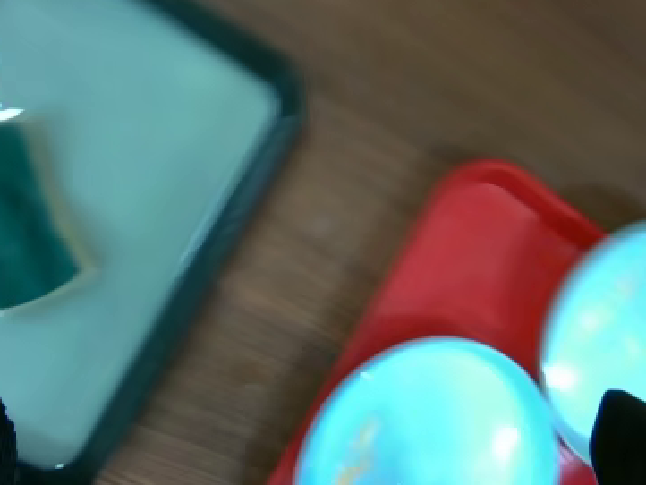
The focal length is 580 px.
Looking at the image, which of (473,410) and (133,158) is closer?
(133,158)

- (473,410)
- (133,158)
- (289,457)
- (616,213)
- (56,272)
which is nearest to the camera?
(56,272)

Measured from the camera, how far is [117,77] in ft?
1.040

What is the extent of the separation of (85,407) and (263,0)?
0.258 m

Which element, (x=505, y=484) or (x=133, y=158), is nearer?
(x=133, y=158)

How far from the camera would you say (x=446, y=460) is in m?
0.395

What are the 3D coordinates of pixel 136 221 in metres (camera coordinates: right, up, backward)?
(-0.106, 0.012, -0.325)

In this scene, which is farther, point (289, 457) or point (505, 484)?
point (505, 484)

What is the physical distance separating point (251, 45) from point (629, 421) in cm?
30.3

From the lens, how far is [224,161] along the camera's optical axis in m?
0.337

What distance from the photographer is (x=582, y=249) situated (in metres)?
0.418

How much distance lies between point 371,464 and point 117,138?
0.836 ft

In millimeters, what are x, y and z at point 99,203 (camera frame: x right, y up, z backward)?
(-125, 22, -318)

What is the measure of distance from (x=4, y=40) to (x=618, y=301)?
1.400ft

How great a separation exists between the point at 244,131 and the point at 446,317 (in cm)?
17.9

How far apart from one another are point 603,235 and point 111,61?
33.8 cm

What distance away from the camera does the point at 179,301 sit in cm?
33.5

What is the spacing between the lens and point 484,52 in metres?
0.390

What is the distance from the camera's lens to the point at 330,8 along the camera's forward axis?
1.168 ft

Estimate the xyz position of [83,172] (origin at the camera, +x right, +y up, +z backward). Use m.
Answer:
(-0.133, 0.039, -0.315)

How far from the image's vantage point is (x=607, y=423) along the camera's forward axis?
0.094 m

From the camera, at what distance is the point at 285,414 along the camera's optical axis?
363mm

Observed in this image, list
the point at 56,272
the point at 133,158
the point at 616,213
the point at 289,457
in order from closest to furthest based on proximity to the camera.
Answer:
the point at 56,272
the point at 133,158
the point at 289,457
the point at 616,213
